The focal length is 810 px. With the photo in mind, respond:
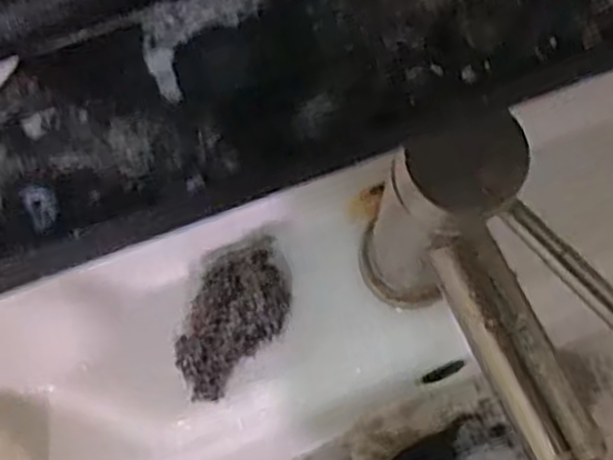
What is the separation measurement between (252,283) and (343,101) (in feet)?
0.91

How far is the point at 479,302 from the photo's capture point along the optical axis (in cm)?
32.8

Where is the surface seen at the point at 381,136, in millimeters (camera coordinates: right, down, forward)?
(13, -16, 141)

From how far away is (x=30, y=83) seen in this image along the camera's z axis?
144 mm

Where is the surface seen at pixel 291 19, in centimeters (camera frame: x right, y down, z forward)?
(-0.3, -3.8, 14.6)

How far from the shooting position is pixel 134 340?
43.9cm

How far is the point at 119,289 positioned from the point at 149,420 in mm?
77

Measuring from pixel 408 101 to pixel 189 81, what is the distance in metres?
0.04

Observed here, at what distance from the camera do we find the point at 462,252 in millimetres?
329

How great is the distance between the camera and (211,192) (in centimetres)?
13.9

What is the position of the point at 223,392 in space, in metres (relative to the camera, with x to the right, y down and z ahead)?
(-0.043, 0.085, 0.422)

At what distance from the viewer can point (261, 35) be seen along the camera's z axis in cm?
14.6

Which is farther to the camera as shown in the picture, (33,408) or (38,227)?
(33,408)

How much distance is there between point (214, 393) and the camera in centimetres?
41.3

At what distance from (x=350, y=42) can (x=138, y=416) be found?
347mm

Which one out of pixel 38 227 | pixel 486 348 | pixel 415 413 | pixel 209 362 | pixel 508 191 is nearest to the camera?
pixel 38 227

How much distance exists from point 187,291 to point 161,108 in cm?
31.1

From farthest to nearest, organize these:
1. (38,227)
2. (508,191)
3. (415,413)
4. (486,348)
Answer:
(415,413) → (486,348) → (508,191) → (38,227)

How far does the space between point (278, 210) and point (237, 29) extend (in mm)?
297

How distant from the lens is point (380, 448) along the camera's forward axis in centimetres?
49.3

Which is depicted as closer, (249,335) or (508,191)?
(508,191)

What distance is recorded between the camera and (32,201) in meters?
0.14
